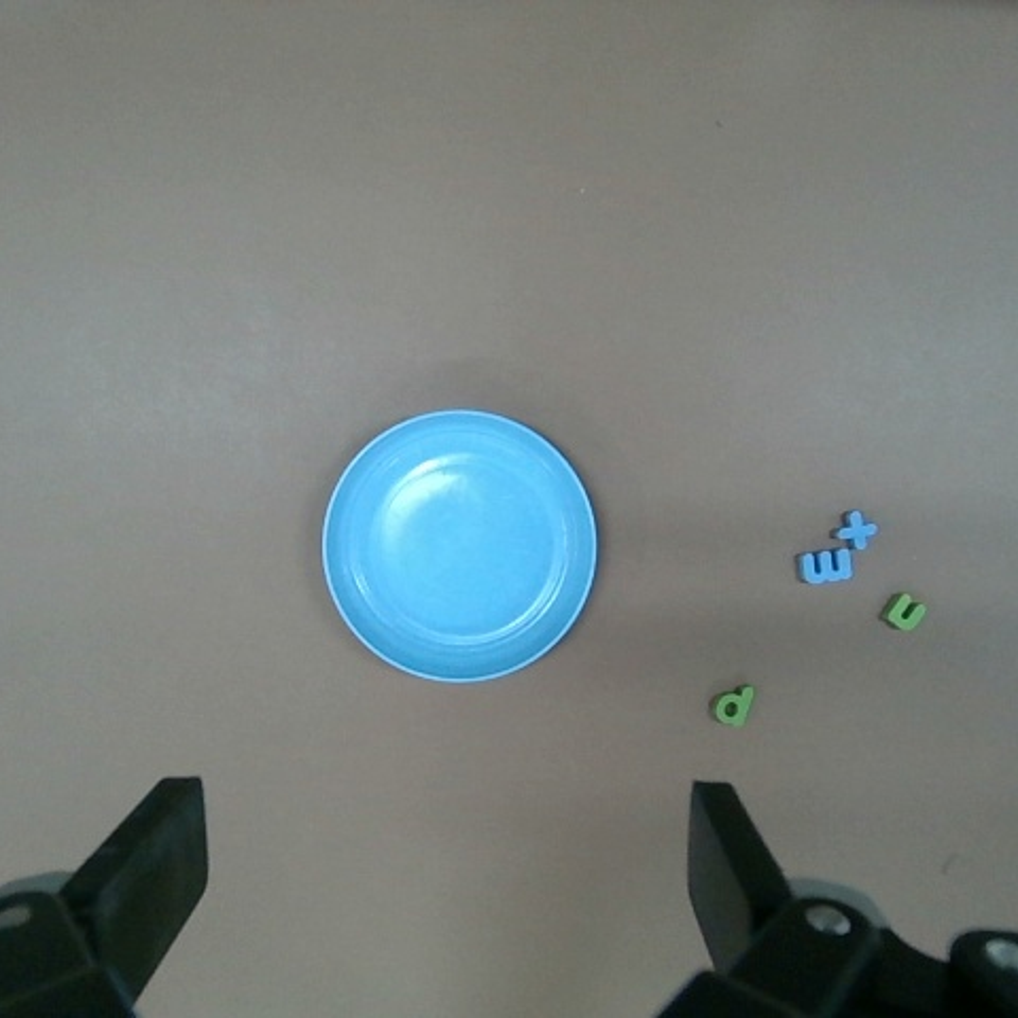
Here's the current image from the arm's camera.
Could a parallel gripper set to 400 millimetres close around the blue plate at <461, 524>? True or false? true
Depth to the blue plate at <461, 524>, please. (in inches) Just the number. 24.3
